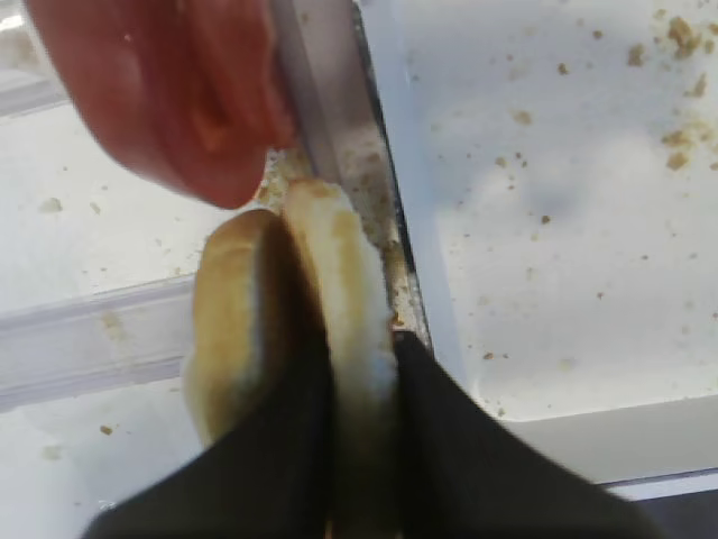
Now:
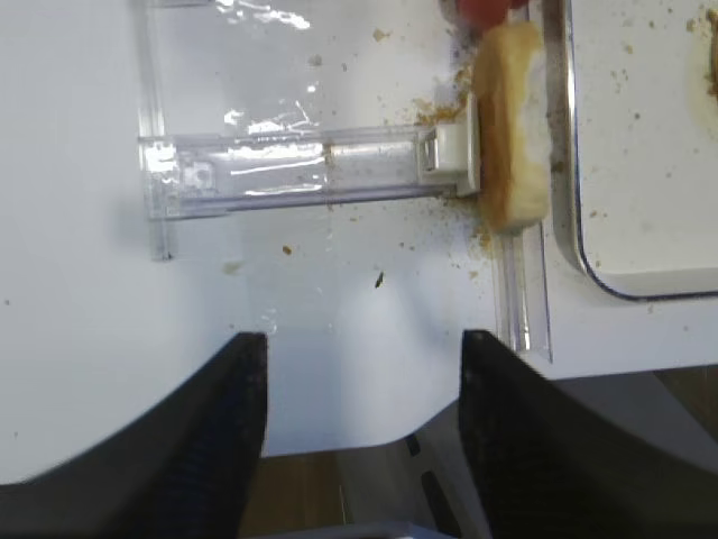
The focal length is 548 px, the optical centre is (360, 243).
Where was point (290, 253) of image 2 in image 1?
[108, 431]
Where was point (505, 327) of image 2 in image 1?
hidden
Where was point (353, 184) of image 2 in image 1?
[159, 351]
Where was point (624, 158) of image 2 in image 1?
[528, 280]
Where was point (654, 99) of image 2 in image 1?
[573, 189]
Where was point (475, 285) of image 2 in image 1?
hidden
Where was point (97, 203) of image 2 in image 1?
out of view
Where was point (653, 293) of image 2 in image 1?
hidden
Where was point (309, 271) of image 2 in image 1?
[137, 447]
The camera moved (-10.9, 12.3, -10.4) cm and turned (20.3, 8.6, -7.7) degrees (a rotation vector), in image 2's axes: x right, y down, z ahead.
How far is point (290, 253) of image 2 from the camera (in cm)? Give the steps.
Same point in image 1: (108, 431)
Lens distortion: small
With the camera's turn undone = (108, 431) rotated by (-20.3, -8.6, 7.7) degrees = (-120, 668)
Disparity in y = 668 − 253 = 415 px
Pixels from centre = 668 − 243 = 425 px
Depth = (focal length × move down − pixels from centre × move ahead) ÷ disparity = (548 × 12.3 − 425 × (-10.4)) ÷ 415 = (6740.4 − (-4420)) ÷ 415 = 11160.4 ÷ 415 = 26.9 cm
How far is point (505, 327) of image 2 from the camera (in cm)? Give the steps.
Same point in image 1: hidden, so can't triangulate
Depth ≈ 27.7 cm
